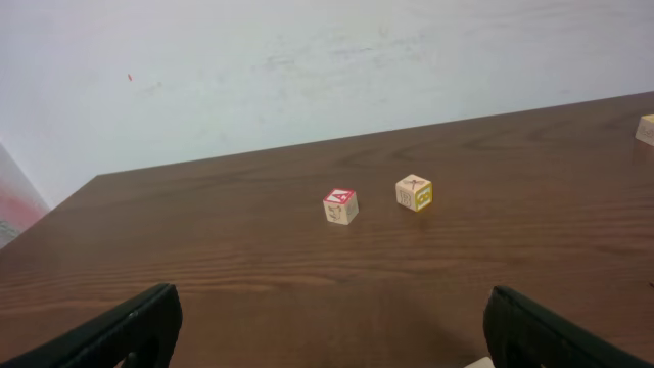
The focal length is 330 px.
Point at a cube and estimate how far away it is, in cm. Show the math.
Location: (340, 205)
Edges: (340, 189), (340, 224)
Apparent size = 224 - 189 = 35 px
Real size ≈ 4.1 cm
Distance from the camera = focal length · real size / apparent size = 330 · 4.1 / 35 = 38.7 cm
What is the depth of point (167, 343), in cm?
8.9
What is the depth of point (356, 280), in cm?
31.9
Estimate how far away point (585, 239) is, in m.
0.31
